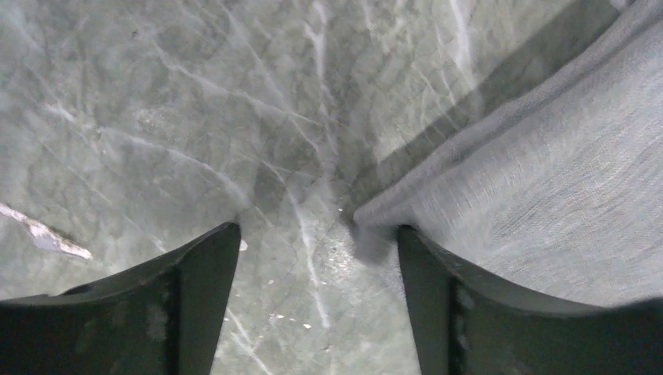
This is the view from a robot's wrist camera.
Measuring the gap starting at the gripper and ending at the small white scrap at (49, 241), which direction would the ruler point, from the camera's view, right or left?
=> Left.
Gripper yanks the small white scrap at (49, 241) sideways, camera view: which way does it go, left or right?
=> Right.
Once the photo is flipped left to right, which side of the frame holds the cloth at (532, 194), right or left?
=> Left.
